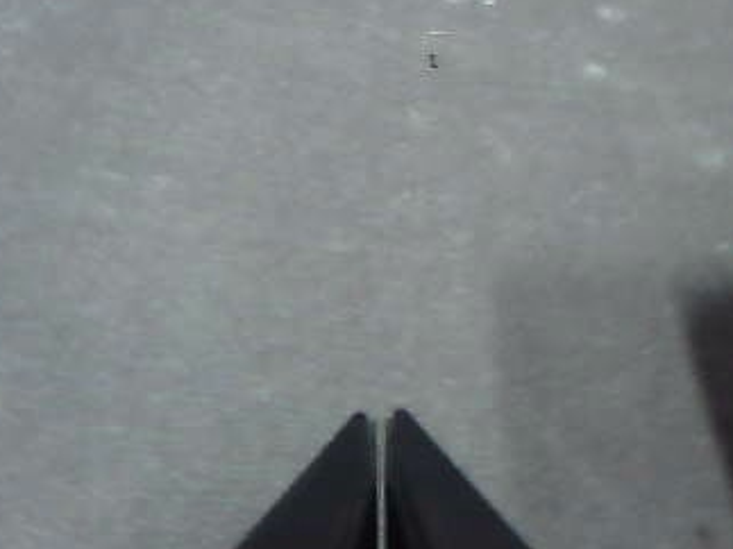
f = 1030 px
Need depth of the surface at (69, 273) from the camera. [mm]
329 mm
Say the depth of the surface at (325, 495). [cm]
11 cm
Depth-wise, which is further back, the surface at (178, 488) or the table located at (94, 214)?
The table located at (94, 214)
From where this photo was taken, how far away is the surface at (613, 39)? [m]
0.52 m
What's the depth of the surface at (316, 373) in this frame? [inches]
12 in
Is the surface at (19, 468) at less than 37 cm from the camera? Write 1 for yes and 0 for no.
1
